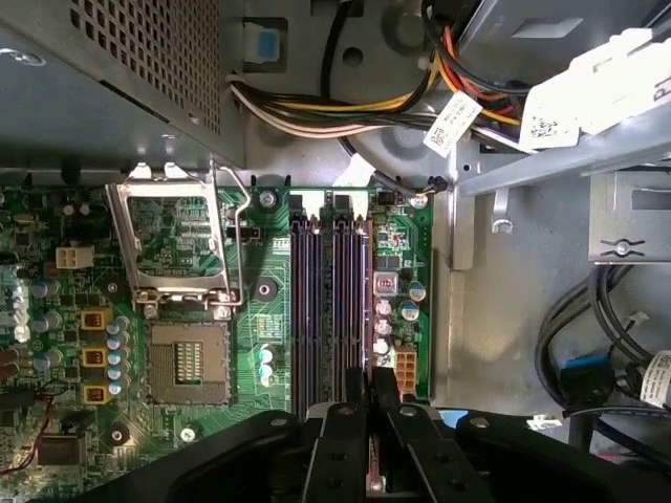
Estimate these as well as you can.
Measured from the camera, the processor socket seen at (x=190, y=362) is 203 mm away.
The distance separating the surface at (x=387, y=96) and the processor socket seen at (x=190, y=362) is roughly 163 mm.
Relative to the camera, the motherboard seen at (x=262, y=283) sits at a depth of 201 mm.
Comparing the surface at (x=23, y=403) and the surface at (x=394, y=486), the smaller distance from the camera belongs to the surface at (x=394, y=486).
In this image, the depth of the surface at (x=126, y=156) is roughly 167 mm.
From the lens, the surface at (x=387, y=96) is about 204 mm away.
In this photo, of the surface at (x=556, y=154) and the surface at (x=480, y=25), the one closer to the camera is the surface at (x=556, y=154).
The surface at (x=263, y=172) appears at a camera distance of 207 mm.
